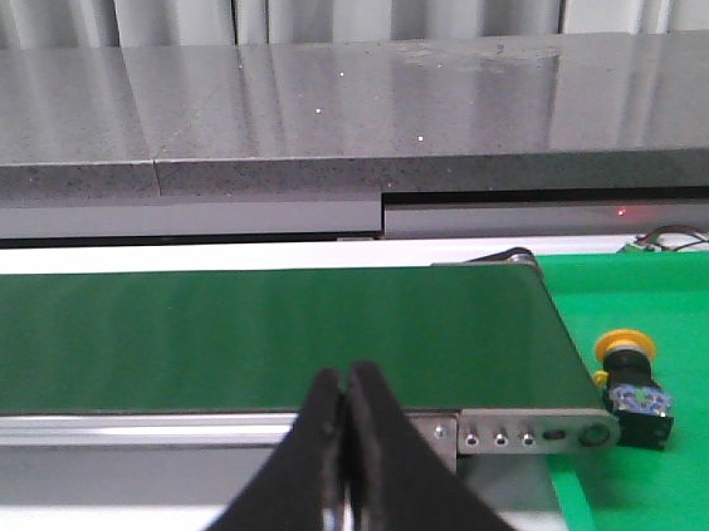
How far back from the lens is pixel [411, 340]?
15.0 inches
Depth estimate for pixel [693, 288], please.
21.1 inches
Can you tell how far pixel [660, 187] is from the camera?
24.5 inches
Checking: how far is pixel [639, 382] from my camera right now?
15.7 inches
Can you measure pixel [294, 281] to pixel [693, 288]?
13.5 inches
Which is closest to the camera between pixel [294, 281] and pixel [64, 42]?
pixel [294, 281]
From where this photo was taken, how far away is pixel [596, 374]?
16.2 inches
